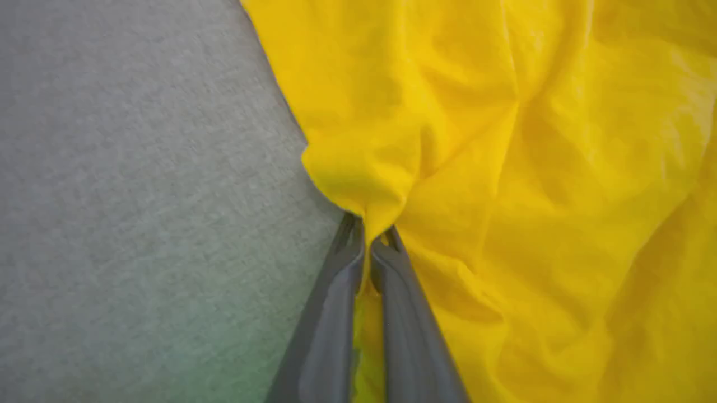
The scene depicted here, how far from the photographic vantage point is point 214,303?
89 mm

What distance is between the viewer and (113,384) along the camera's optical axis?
80 mm

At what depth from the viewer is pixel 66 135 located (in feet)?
0.324

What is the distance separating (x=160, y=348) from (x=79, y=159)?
7.5cm

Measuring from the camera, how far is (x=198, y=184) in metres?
0.098

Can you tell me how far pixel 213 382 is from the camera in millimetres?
83

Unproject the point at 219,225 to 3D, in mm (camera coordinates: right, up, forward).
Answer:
(-49, -13, 95)

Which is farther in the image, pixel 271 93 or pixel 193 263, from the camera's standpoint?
pixel 271 93

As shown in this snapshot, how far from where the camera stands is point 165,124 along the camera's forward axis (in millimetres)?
104

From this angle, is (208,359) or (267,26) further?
(267,26)

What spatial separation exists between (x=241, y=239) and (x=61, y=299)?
61 millimetres

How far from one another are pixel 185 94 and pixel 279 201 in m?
0.060

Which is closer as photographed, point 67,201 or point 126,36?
point 67,201

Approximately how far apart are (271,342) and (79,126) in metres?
0.109

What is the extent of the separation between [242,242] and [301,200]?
0.025 meters

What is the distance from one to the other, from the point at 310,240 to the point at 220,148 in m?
0.049

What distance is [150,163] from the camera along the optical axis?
0.099 m

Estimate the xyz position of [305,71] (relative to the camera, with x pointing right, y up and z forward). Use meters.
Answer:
(-0.021, 0.047, 0.107)

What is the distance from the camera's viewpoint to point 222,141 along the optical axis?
104 mm

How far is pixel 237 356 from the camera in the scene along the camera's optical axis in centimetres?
8.6

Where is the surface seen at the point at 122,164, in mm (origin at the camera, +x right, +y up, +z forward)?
(-86, 9, 97)
